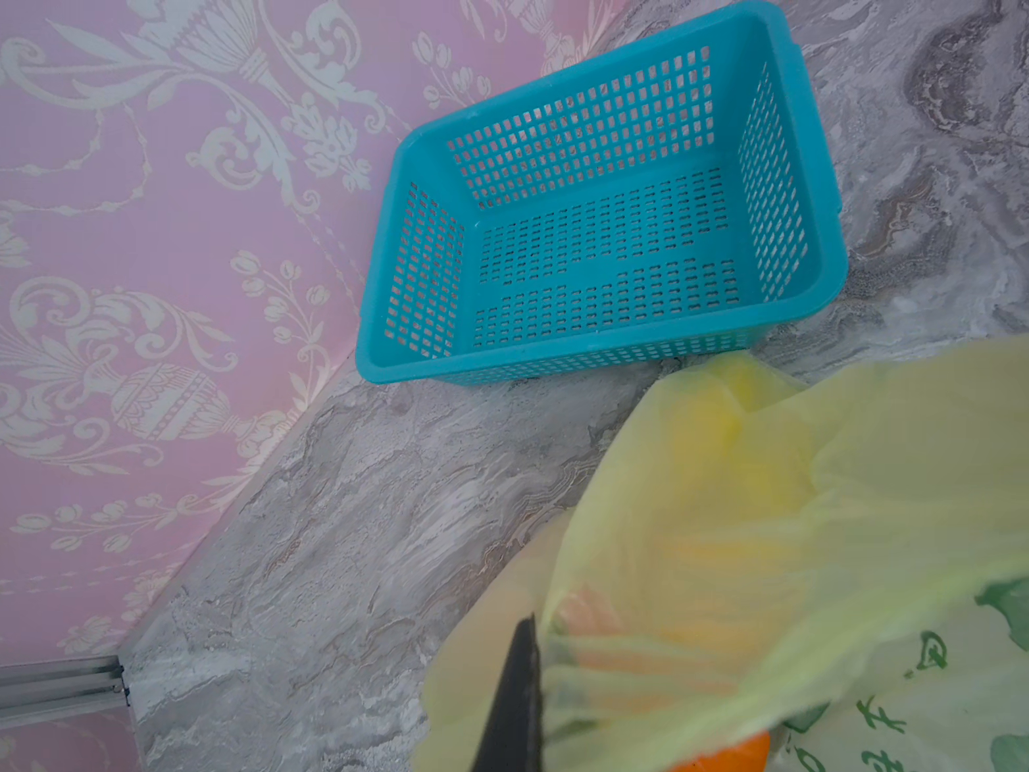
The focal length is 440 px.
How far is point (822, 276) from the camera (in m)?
0.25
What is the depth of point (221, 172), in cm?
37.6
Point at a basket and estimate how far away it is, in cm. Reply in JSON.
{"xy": [610, 215], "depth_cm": 44.9}
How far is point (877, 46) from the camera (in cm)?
40.4
